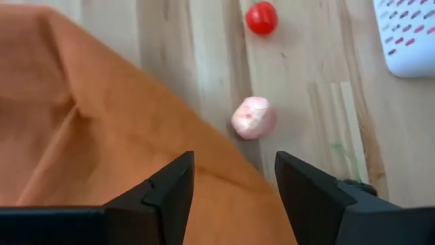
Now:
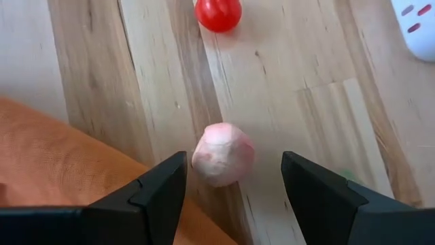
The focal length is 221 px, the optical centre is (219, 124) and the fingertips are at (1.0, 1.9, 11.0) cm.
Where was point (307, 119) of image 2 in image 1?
[312, 104]
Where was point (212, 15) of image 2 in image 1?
[257, 23]
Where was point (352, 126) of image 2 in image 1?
[343, 115]
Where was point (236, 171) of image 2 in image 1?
[264, 128]
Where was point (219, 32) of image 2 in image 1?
[260, 35]
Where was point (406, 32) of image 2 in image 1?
[387, 54]
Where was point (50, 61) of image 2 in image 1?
[132, 34]
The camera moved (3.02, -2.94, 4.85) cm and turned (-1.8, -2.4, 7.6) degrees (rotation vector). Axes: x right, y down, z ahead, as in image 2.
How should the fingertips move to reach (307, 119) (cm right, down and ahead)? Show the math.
In image 1: (312, 104)
Lens distortion: small
With the camera's turn undone = (312, 104) rotated by (1.8, 2.4, -7.6) degrees = (319, 84)
Shift in y = 84 - 119 = -35 px
Pixels from centre = 84 - 124 = -40 px
Depth = (focal length * move down - pixels from centre * move ahead) / shift = (221 * (-2.94) - (-40) * 4.85) / (-35) = (-649.74 - (-194)) / (-35) = -455.74 / (-35) = 13.0 cm
Right of the camera = (x - centre x) * depth / focal length = (307 - 219) * 13.0 / 221 = 5.2 cm
Down from the camera = (y - centre y) * depth / focal length = (119 - 124) * 13.0 / 221 = -0.3 cm
From the fingertips = (right, down, depth) - fingertips = (5.2, -0.3, 13.0) - (1.0, 1.9, 11.0) = (4.2, -2.2, 2.0) cm
Between the fingers? no
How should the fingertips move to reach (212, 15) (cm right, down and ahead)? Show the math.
In image 1: (257, 23)
Lens distortion: small
With the camera's turn undone = (257, 23) rotated by (1.8, 2.4, -7.6) degrees = (253, 9)
Shift in x = 253 - 212 = 41 px
Pixels from centre = 253 - 219 = 34 px
Depth = (focal length * move right - pixels from centre * move ahead) / shift = (221 * 3.02 - 34 * 4.85) / 41 = (667.42 - 164.9) / 41 = 502.52 / 41 = 12.3 cm
Right of the camera = (x - centre x) * depth / focal length = (212 - 219) * 12.3 / 221 = -0.4 cm
Down from the camera = (y - centre y) * depth / focal length = (15 - 124) * 12.3 / 221 = -6.1 cm
From the fingertips = (right, down, depth) - fingertips = (-0.4, -6.1, 12.3) - (1.0, 1.9, 11.0) = (-1.4, -8.0, 1.3) cm
Between the fingers? no
